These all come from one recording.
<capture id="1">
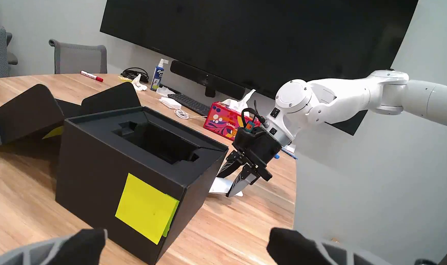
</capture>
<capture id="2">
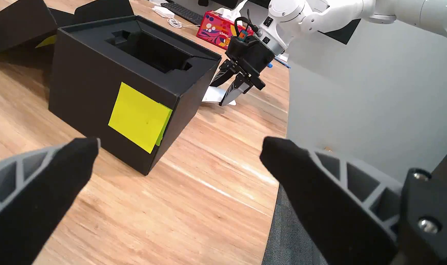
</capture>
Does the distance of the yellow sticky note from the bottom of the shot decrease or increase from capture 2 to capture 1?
Decrease
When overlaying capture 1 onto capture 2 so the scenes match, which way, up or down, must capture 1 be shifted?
Up
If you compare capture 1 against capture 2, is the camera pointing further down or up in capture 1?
Up
